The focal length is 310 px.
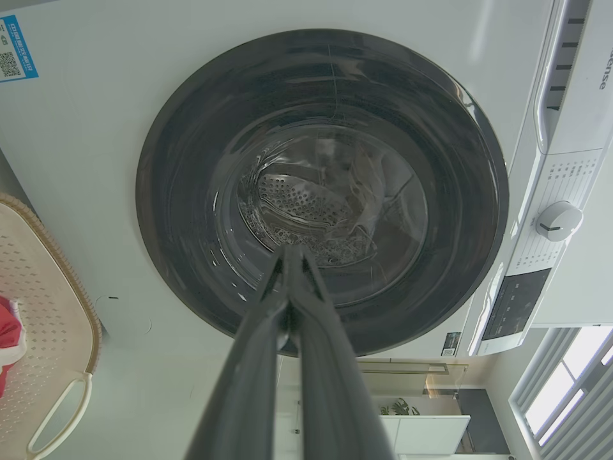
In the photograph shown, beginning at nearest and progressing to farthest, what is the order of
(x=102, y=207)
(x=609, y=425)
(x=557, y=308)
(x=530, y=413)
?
(x=102, y=207) < (x=557, y=308) < (x=609, y=425) < (x=530, y=413)

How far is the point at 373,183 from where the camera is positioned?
0.435 m

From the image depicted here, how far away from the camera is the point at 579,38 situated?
31.8 centimetres

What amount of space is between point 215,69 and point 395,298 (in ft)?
1.301

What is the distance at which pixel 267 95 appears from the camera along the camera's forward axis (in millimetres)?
352

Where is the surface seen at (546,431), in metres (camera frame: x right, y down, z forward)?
(1.971, 1.648, 2.494)

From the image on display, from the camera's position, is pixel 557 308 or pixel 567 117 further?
pixel 557 308

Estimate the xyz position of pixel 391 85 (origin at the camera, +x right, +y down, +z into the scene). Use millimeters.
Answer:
(86, -147, 331)

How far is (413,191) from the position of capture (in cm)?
41.5

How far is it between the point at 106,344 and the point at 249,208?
0.440m

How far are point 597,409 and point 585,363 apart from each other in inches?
11.82

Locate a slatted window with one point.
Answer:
[576,360]

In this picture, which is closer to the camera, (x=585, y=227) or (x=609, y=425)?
(x=585, y=227)

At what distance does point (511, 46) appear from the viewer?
320 mm

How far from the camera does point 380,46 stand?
0.317 metres

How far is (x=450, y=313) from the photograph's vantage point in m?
0.466

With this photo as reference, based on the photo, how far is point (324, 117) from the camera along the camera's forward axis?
14.75 inches

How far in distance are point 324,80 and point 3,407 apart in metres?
0.560
